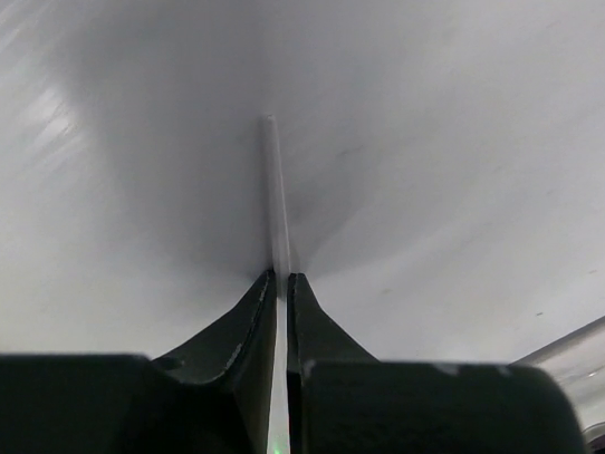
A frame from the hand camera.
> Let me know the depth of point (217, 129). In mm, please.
~102 mm
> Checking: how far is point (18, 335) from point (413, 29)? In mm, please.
~140 mm
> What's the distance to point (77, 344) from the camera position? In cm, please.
~14.3 cm
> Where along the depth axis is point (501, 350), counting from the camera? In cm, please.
~26.6 cm
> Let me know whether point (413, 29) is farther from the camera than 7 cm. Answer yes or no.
Yes
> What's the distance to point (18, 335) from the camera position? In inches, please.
~5.2 in
